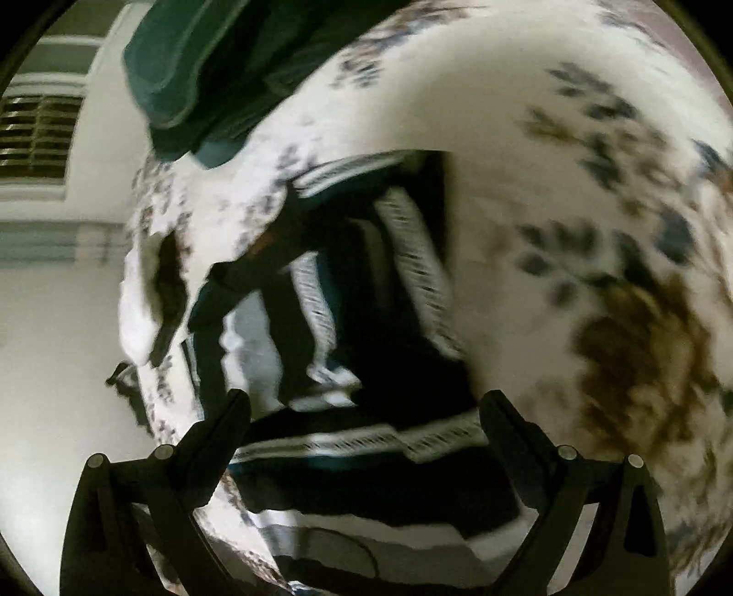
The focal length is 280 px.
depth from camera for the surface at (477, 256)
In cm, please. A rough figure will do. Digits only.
20
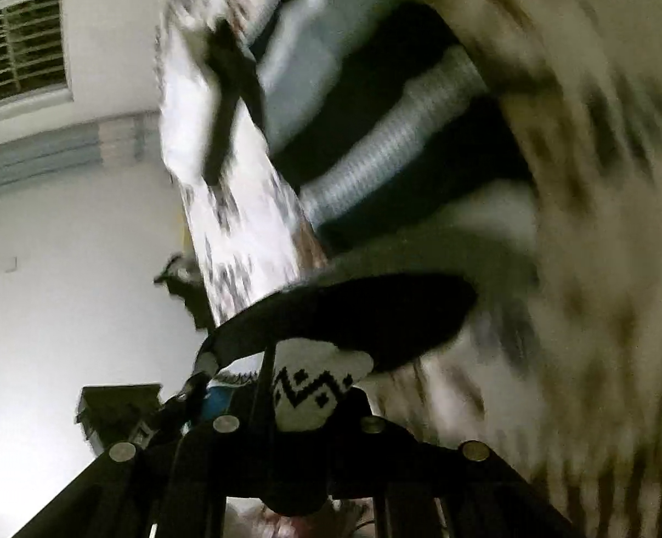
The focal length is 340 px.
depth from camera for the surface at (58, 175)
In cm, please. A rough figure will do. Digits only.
162
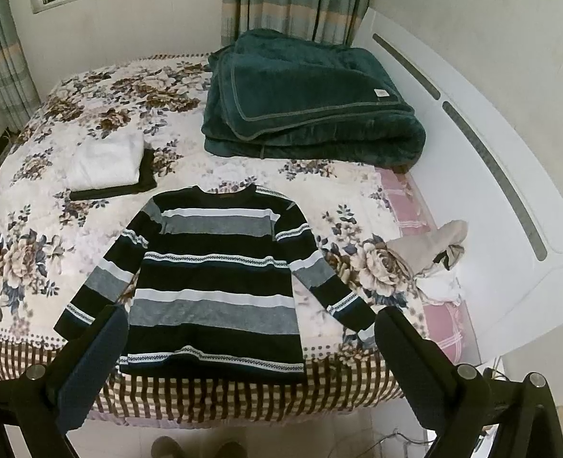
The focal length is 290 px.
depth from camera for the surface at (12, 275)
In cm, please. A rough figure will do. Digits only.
65
